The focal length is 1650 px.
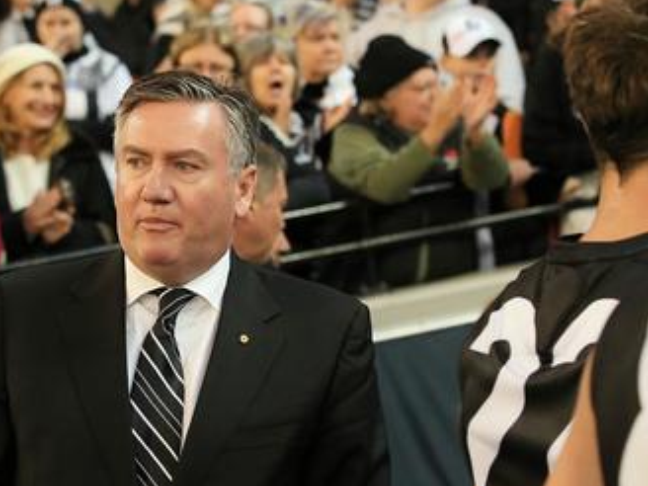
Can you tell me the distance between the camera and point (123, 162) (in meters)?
3.61

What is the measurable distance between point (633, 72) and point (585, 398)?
0.83 meters

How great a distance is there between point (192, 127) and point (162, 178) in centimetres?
13

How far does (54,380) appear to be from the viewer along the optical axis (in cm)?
335

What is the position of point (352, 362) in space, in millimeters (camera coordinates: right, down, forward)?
(60, 252, 3488)

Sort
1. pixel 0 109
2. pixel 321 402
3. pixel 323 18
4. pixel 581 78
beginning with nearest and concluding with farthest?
1. pixel 581 78
2. pixel 321 402
3. pixel 0 109
4. pixel 323 18

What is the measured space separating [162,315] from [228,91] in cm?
55

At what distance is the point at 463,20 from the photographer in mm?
6970

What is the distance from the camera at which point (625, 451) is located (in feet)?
6.61

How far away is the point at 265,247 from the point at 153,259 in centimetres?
121

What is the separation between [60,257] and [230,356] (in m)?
2.16

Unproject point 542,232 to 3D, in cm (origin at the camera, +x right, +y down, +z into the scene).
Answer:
(90, -5, 688)

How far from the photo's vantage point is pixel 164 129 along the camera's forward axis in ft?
11.7

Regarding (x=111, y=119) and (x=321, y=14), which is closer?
(x=111, y=119)

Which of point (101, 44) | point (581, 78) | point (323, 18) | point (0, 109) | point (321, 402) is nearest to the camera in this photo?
point (581, 78)

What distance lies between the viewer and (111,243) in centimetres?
584

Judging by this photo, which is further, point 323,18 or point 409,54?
point 323,18

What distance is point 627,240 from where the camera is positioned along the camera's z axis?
2.78 meters

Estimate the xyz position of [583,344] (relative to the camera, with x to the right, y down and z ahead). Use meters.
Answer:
(0.43, 0.17, 2.79)

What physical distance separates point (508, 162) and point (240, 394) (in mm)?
3498

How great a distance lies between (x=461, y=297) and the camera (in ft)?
20.4

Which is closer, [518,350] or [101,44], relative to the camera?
[518,350]

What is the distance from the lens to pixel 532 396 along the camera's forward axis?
2853 mm
